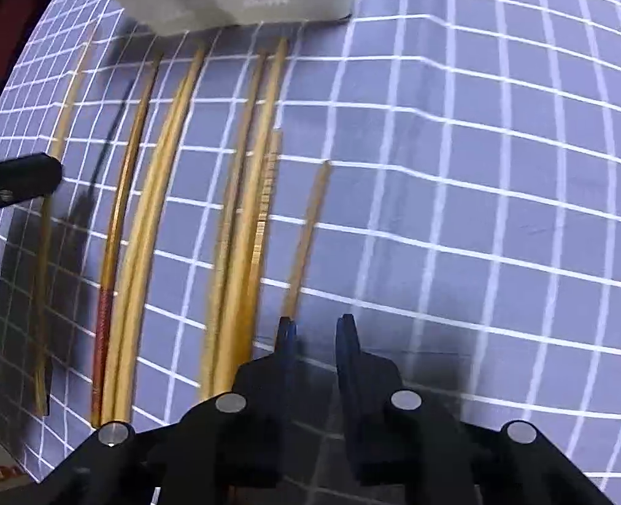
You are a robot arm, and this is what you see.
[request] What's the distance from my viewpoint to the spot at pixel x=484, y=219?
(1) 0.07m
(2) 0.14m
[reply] 2
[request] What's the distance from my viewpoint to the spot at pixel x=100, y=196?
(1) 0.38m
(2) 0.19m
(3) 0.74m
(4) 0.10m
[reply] 2
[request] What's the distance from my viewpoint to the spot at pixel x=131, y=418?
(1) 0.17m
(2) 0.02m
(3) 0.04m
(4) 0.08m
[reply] 1
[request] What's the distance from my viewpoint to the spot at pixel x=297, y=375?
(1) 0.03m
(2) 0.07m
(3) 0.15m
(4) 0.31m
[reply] 3
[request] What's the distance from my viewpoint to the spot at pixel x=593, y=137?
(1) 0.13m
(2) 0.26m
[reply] 1
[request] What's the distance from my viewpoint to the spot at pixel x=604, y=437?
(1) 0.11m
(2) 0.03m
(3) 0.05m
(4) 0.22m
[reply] 1
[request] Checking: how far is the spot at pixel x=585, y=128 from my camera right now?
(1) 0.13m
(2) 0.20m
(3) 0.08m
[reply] 1
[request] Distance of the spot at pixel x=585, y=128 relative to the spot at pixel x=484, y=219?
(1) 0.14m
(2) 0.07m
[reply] 2
